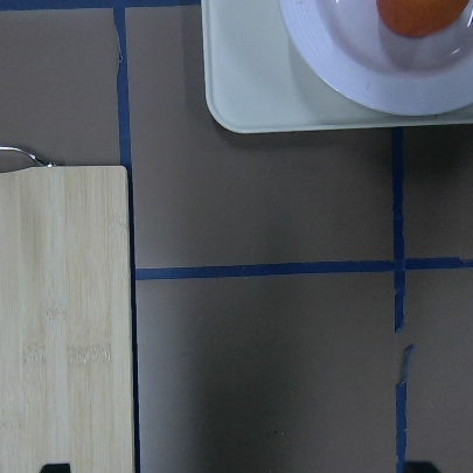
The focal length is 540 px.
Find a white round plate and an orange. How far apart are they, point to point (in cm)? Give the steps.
White round plate: at (439, 72), depth: about 47.7 cm
Orange: at (414, 18), depth: about 43.8 cm
Difference across the image: about 4.9 cm
Depth difference = 47.7 - 43.8 = 3.9 cm
Total distance = sqrt(difference across the image^2 + depth difference^2) = sqrt(4.9^2 + 3.9^2) = 6.3 cm
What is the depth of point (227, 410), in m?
0.487
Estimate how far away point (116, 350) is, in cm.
47.6
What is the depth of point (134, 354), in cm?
48.5
